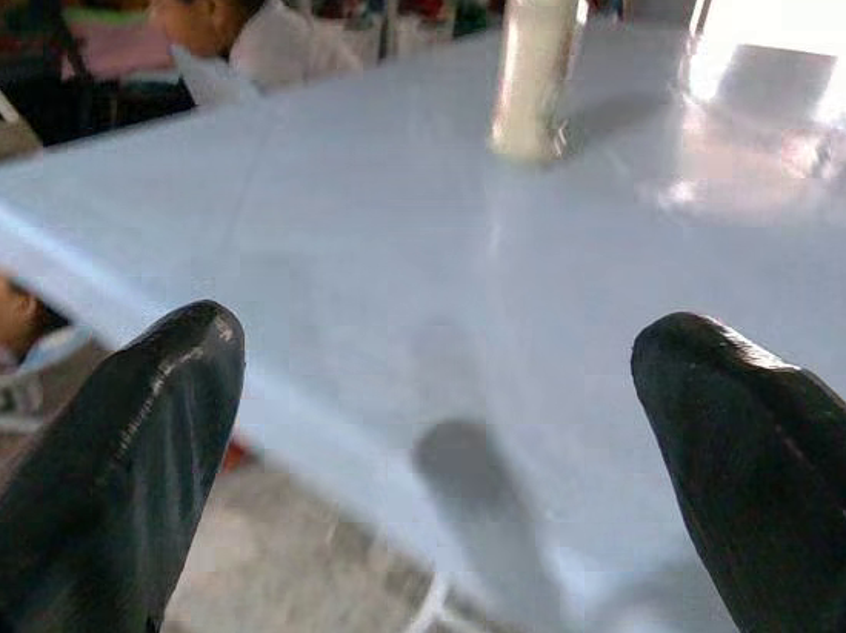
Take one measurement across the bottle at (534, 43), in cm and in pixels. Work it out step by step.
True span ~ 3.7 cm
Edges: (504, 39), (576, 49)
Span in pixels = sqrt((576 - 504)**2 + (49 - 39)**2) = 73 px
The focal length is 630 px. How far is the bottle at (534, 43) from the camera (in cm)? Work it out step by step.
Depth = focal length * true span / span in pixels = 630 * 3.7 / 73 = 31.9 cm
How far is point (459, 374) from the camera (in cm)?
20.0
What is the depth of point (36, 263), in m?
0.289
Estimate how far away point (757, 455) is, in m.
0.072
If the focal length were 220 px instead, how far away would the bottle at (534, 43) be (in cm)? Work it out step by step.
Depth = focal length * true span / span in pixels = 220 * 3.7 / 73 = 11.2 cm
